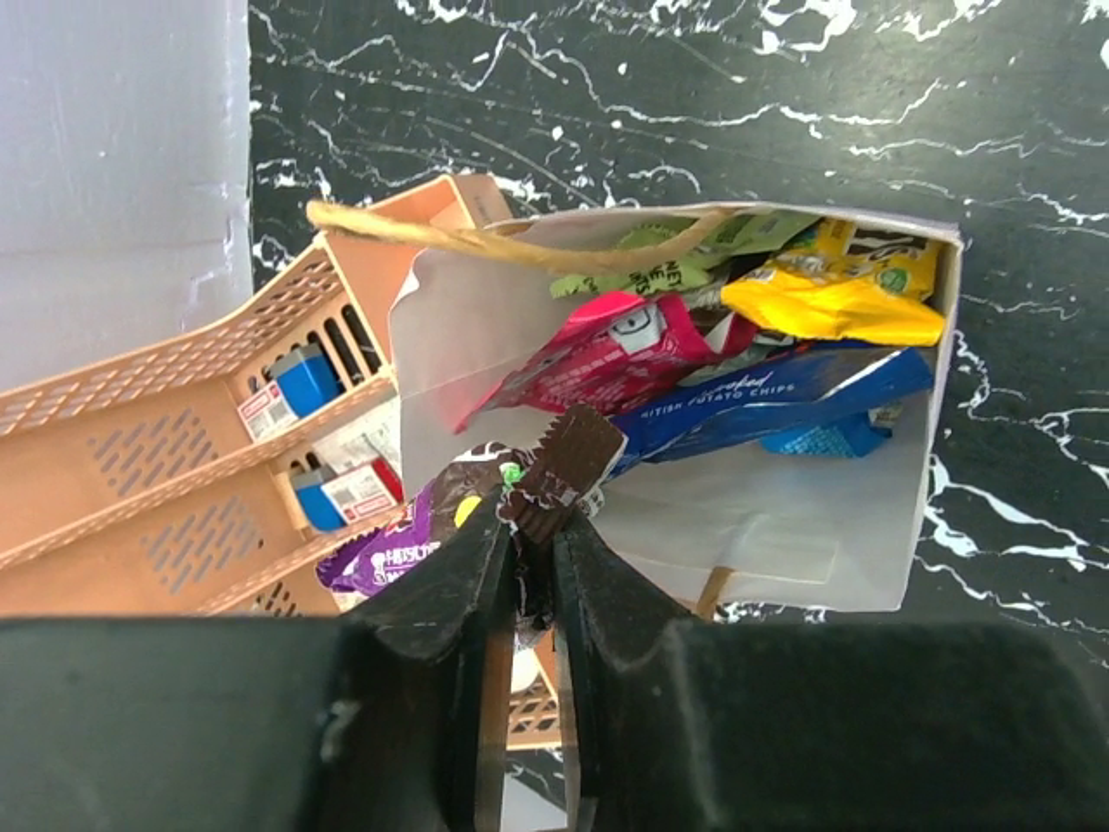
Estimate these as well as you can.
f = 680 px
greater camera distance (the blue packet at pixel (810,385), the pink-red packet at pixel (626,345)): the pink-red packet
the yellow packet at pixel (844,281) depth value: 20.6 centimeters
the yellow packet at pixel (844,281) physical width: 5.3 centimeters
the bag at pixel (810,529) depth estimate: 20.0 centimeters
